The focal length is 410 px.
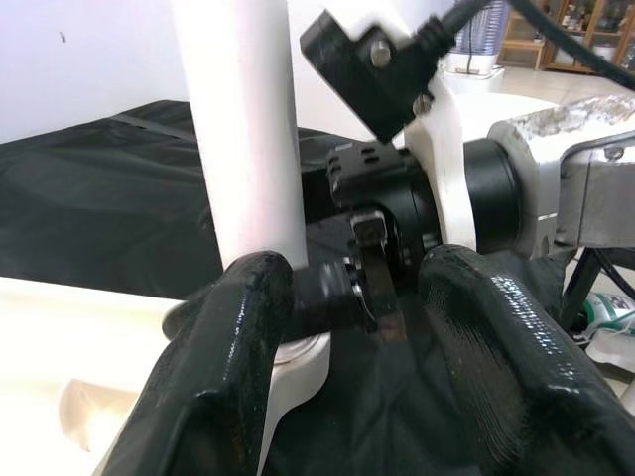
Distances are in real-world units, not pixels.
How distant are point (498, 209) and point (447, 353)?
73 millimetres

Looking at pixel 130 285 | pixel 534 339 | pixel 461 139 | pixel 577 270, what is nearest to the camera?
pixel 534 339

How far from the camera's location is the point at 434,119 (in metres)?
0.125

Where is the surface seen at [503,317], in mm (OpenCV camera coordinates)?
(28, 13, 65)

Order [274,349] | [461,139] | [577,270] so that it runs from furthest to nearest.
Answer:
[577,270] → [461,139] → [274,349]

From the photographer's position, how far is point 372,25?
0.366ft

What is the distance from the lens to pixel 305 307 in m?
0.136

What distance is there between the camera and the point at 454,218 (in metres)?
0.134

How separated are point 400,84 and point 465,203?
0.045 meters

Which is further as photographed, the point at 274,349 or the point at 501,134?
the point at 501,134

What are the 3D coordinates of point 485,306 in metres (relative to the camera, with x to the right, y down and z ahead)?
(0.027, 0.012, 0.068)

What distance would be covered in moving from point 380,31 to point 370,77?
1.2 centimetres

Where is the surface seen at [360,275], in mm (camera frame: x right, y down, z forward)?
(11, 14, 139)

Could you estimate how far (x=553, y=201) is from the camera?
13.7 centimetres

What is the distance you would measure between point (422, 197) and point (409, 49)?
0.155 ft

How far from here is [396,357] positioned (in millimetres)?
207

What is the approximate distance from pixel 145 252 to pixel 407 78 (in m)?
0.220

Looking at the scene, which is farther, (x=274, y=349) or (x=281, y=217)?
(x=281, y=217)

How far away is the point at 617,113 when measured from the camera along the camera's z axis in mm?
138

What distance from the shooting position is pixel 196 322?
66 mm

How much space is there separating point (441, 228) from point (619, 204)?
5.9cm

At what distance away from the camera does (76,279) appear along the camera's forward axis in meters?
0.251

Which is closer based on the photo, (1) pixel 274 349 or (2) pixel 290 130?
(1) pixel 274 349
